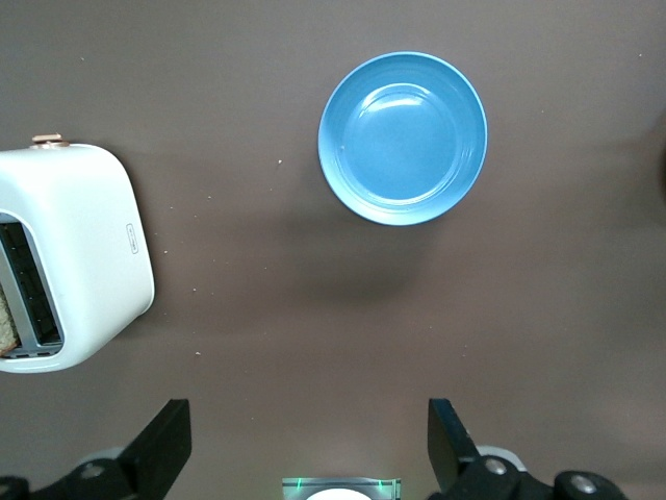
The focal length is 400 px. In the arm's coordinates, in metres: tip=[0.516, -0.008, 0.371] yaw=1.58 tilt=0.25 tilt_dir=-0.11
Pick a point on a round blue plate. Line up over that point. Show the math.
Round blue plate: pixel (403, 127)
Where the gripper would land: (336, 206)
Gap right in the image ≈ 0.082 m
Gap up in the image ≈ 0.097 m
Image right, in the arm's axes = (cos(yaw), sin(yaw)) = (cos(1.58), sin(1.58)) = (-0.009, 1.000)
Image up, in the arm's axes = (-sin(yaw), cos(yaw)) = (-1.000, -0.009)
Move = gap right · image right + gap up · image up = 0.082 · (-0.009, 1.000) + 0.097 · (-1.000, -0.009) = (-0.098, 0.081) m
Goal = tip + move = (0.516, -0.008) + (-0.098, 0.081) = (0.418, 0.073) m
Distance to move = √((-0.098)² + 0.081²) = 0.127 m
Lined up already (within 0.02 m)? 0.127 ≥ 0.02, so no
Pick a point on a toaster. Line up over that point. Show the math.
Toaster: pixel (77, 281)
Where the gripper would land: (336, 206)
Gap right in the image ≈ -0.253 m
Gap up in the image ≈ -0.038 m
Image right, in the arm's axes = (cos(yaw), sin(yaw)) = (cos(1.58), sin(1.58)) = (-0.009, 1.000)
Image up, in the arm's axes = (-sin(yaw), cos(yaw)) = (-1.000, -0.009)
Move = gap right · image right + gap up · image up = -0.253 · (-0.009, 1.000) + (-0.038) · (-1.000, -0.009) = (0.040, -0.253) m
Goal = tip + move = (0.516, -0.008) + (0.040, -0.253) = (0.556, -0.261) m
Distance to move = √(0.040² + (-0.253)²) = 0.256 m
Lined up already (within 0.02 m)? 0.256 ≥ 0.02, so no
